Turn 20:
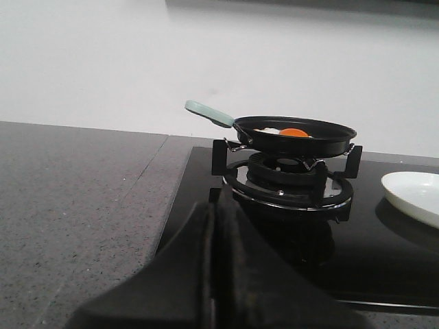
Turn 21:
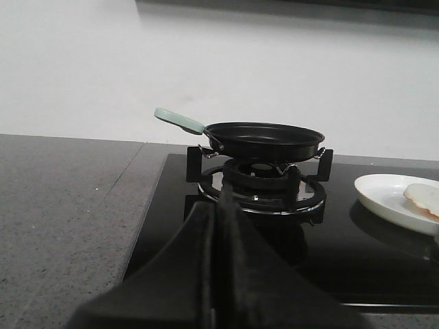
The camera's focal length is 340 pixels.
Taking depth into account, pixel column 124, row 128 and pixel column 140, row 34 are 20 cm apart.
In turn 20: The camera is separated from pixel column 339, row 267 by 30 cm.
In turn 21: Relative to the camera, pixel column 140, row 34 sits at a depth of 68 cm.
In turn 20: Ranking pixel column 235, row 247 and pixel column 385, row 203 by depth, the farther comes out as pixel column 385, row 203.
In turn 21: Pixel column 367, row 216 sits 43 cm from the camera.
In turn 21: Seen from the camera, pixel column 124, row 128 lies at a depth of 74 cm.
